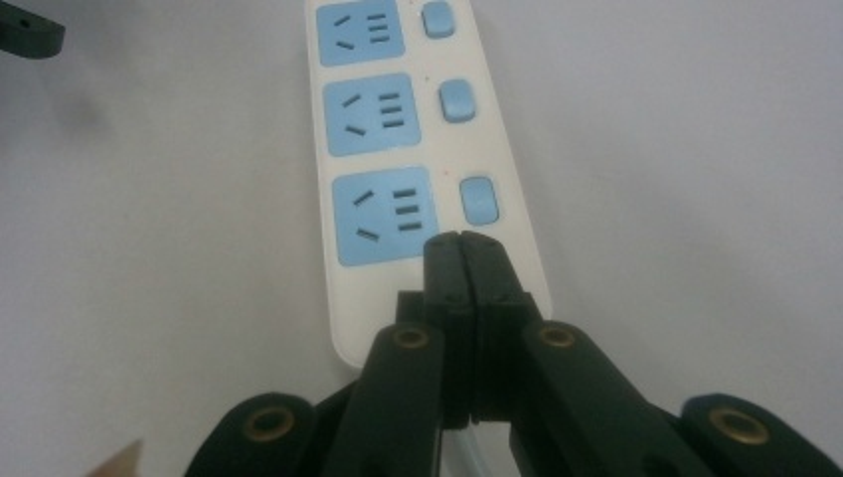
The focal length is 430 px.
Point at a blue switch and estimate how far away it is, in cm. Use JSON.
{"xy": [478, 199], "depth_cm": 15.0}
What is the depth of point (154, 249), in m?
0.176
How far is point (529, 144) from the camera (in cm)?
19.1
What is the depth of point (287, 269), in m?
0.172
